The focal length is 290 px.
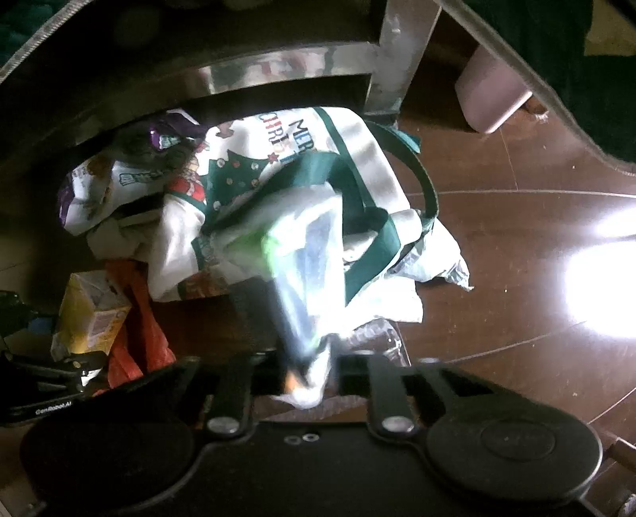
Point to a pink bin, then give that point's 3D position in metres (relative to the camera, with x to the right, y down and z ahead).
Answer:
(493,96), at (0.150, -0.145, 0.179)

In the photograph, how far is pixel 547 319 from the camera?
0.733ft

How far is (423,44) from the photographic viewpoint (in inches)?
5.05

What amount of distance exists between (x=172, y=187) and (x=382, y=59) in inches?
6.12

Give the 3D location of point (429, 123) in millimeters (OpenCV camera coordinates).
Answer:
(108, -135, 231)

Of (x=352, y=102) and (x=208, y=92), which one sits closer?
(x=208, y=92)

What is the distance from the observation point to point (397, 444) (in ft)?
0.167

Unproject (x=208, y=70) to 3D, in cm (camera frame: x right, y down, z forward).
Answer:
(-6.2, -12.2, 14.2)

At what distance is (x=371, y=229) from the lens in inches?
6.70

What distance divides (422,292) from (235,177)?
6.56 inches

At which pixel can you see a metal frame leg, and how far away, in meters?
[402, 52], 0.137 meters

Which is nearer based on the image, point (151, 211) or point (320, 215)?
point (320, 215)

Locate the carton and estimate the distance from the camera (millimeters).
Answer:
(92, 314), 175 millimeters

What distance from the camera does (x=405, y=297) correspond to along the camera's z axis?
0.219 meters

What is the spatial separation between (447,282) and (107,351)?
0.295 m

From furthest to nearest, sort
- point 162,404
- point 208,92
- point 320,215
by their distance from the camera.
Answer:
point 208,92
point 320,215
point 162,404

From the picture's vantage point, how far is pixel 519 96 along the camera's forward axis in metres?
0.158

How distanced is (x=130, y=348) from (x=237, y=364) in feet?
0.647

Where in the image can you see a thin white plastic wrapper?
(306, 278)

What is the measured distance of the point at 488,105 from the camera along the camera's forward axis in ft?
0.632

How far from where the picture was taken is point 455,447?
0.046 m
